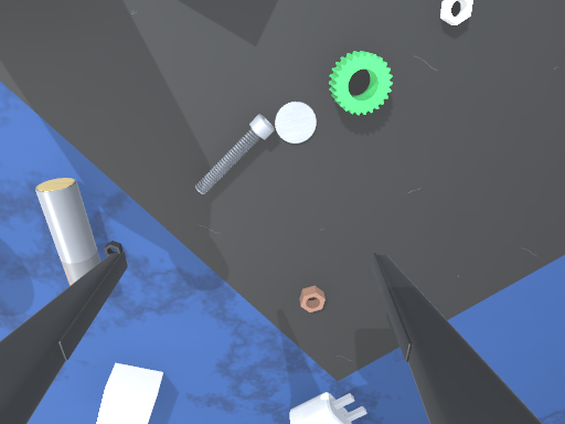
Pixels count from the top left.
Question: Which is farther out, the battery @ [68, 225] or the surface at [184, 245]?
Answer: The surface at [184, 245] is further away.

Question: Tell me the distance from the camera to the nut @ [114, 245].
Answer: Somewhere near 23.7 cm.

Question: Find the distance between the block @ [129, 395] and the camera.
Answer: Close to 27.6 cm.

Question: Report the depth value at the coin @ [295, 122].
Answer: 20.9 cm, roughly.

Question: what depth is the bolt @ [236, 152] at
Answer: Depth: 20.7 cm.

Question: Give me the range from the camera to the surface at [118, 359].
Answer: Around 29.0 cm.

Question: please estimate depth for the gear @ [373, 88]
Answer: The gear @ [373, 88] sits about 19.5 cm away.

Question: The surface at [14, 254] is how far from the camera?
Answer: The depth is 24.1 cm.

